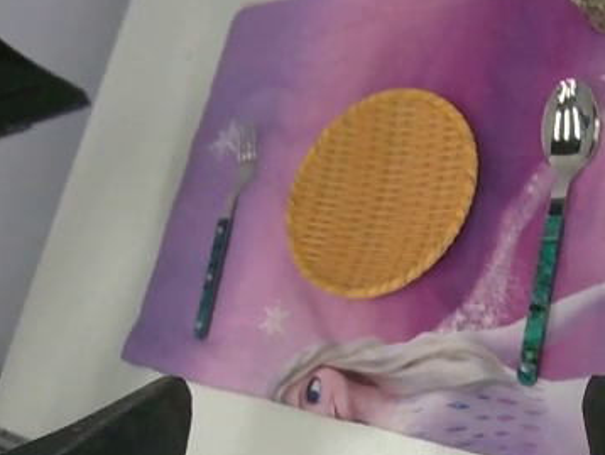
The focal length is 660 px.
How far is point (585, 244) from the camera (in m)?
0.440
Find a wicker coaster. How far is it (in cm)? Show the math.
Pixel: (381, 197)
Endpoints: (333, 291), (432, 93)
Size in the image = sqrt((432 - 333)^2 + (291 - 93)^2) = 221 px
Actual size ≈ 17.7 cm
Distance = focal length * actual size / size in the image = 660 * 17.7 / 221 = 52.9 cm
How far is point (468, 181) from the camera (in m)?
0.484
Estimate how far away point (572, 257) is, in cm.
44.3
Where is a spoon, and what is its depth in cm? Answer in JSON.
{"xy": [573, 122], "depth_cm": 45.5}
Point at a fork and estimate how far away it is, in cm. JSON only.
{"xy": [245, 134], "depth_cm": 66.6}
